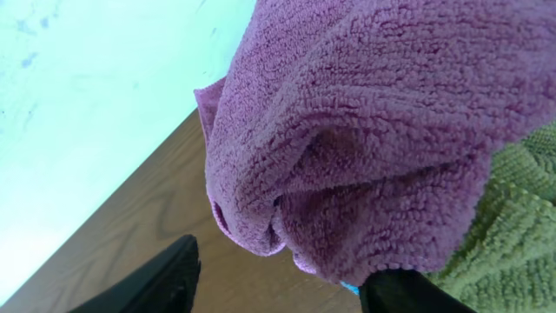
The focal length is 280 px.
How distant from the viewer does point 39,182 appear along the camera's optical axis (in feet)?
1.116

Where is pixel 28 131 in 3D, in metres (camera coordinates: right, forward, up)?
(-0.253, 0.286, 0.024)

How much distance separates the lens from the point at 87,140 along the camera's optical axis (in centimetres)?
31.7

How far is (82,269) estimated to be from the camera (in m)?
0.394

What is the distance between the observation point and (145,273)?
6.6 cm

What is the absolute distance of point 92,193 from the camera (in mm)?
392

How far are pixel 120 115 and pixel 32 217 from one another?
0.755 feet

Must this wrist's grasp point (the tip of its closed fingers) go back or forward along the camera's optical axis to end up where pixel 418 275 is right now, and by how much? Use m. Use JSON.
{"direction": "back", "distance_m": 0.027}

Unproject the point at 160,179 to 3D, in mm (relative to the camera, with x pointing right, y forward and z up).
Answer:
(-132, 322, -28)

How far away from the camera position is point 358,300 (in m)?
0.178

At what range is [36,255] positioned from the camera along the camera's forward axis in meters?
0.477

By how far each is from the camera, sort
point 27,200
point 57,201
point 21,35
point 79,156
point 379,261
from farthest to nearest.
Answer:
point 57,201 > point 27,200 > point 79,156 > point 21,35 > point 379,261

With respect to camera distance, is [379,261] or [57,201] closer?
[379,261]

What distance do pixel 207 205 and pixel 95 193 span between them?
0.224 meters

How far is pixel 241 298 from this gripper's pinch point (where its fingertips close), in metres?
0.162

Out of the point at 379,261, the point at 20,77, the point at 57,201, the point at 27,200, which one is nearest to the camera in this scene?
the point at 379,261

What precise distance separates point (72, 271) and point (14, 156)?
20.5 centimetres

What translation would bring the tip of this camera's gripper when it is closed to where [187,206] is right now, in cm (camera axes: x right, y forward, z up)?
(-9.0, 19.2, -1.8)

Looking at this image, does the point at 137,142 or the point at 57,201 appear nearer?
the point at 137,142

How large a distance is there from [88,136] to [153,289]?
12.32 inches

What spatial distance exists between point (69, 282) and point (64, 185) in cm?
15.9

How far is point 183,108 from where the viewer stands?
1.049 ft

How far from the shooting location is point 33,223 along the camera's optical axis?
400 millimetres

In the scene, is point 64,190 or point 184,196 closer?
point 184,196

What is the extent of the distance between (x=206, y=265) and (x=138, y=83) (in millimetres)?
190

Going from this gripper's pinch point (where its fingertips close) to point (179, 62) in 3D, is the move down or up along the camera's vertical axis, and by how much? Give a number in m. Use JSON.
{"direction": "up", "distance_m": 0.126}

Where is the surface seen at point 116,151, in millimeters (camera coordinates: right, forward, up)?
(-193, 342, 4)
